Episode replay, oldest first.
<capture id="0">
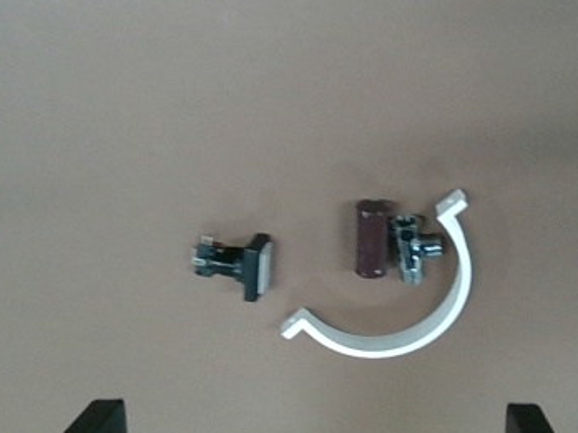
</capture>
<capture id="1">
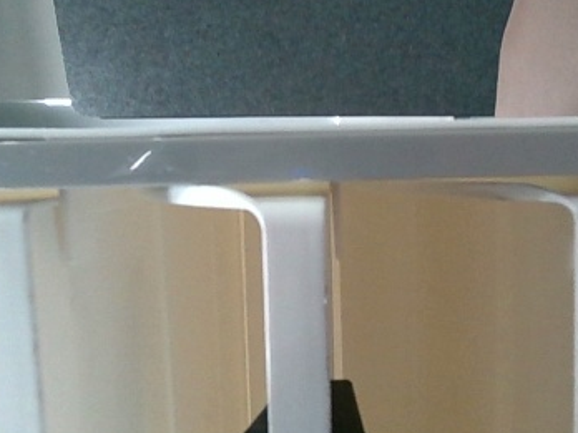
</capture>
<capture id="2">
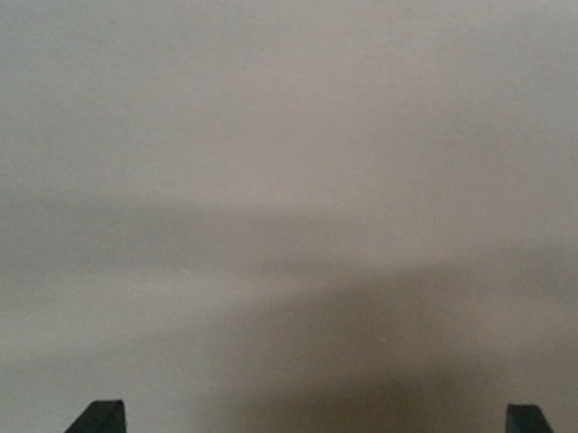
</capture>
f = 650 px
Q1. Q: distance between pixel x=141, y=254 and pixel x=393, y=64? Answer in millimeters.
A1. The segment joining pixel x=141, y=254 and pixel x=393, y=64 has a length of 141mm.

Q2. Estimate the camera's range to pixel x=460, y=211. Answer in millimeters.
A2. The range from the camera to pixel x=460, y=211 is 276mm.

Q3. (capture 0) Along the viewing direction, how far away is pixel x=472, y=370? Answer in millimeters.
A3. The z-distance from the camera to pixel x=472, y=370 is 595mm.

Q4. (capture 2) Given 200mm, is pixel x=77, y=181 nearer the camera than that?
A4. no

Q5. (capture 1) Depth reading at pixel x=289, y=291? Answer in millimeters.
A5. Along the camera's viewing axis, pixel x=289, y=291 is 127mm out.

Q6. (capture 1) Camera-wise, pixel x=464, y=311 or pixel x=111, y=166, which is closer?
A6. Of pixel x=464, y=311 and pixel x=111, y=166, the camera is closer to pixel x=111, y=166.

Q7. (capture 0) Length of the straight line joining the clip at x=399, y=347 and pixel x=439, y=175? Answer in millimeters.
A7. The 3D distance between the clip at x=399, y=347 and pixel x=439, y=175 comes to 161mm.

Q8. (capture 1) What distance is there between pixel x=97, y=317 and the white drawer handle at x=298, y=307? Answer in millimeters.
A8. The estimated distance from the white drawer handle at x=298, y=307 to pixel x=97, y=317 is 75mm.

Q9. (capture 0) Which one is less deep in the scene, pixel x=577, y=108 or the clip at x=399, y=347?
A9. Of pixel x=577, y=108 and the clip at x=399, y=347, the camera is closer to pixel x=577, y=108.

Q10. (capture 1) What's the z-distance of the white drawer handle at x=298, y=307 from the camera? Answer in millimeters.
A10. From where the picture was taken, the white drawer handle at x=298, y=307 is about 127mm away.

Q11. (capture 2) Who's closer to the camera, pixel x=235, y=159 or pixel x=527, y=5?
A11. The nearer to the camera, of pixel x=235, y=159 and pixel x=527, y=5, is pixel x=527, y=5.

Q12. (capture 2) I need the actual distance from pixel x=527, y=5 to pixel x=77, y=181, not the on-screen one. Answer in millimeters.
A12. As the crow flies, pixel x=527, y=5 to pixel x=77, y=181 is 202mm.

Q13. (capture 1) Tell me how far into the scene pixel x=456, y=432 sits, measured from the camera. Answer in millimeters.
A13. The distance between the lens and pixel x=456, y=432 is 238mm.

